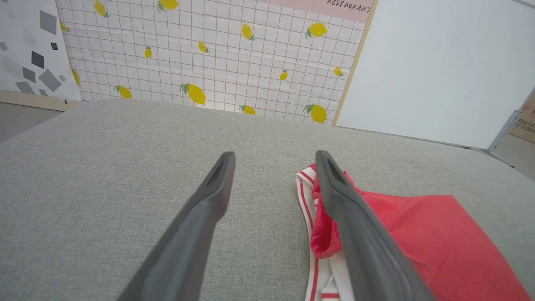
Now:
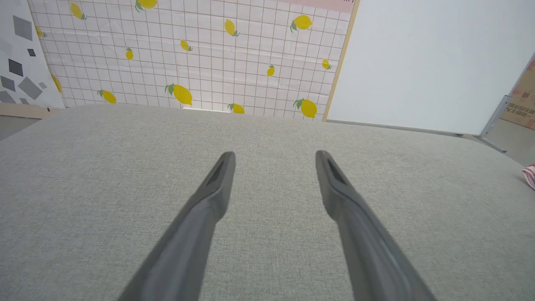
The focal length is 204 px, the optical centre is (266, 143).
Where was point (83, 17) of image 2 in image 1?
[107, 15]
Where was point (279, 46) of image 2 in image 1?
[294, 52]
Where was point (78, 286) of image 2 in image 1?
[117, 264]
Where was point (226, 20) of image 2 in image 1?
[244, 25]
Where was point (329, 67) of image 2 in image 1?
[341, 74]
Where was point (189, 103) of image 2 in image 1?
[203, 102]
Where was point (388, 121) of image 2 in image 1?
[396, 130]
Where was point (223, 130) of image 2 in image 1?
[243, 129]
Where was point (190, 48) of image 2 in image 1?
[207, 50]
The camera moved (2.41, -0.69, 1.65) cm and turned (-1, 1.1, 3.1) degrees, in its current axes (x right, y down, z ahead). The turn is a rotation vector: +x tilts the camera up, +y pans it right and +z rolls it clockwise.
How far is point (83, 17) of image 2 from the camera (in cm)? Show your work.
In image 1: (107, 15)
Lens distortion: too large to triangulate
Depth ≈ 75.6 cm
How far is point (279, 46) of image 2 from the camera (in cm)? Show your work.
In image 1: (294, 52)
Lens distortion: small
Corrected for the turn = (294, 52) rotated by (1, -1.1, -3.1) degrees = (285, 47)
Shift in x = 285 - 279 = 6 px, too small to triangulate
Depth ≈ 84.3 cm
